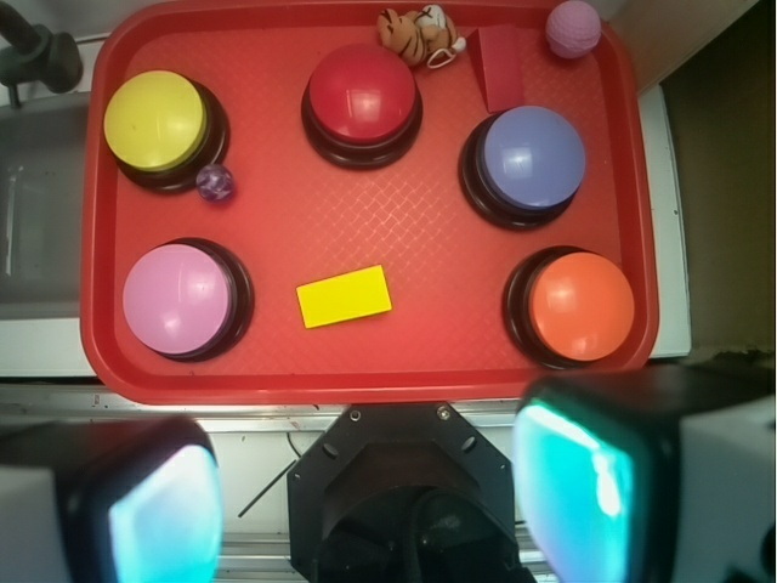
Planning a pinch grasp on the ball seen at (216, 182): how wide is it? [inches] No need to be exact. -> 1 in
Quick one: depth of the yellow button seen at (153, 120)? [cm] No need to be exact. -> 25 cm
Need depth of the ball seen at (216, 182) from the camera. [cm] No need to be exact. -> 26 cm
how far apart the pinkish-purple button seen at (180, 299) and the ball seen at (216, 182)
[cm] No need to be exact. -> 8 cm
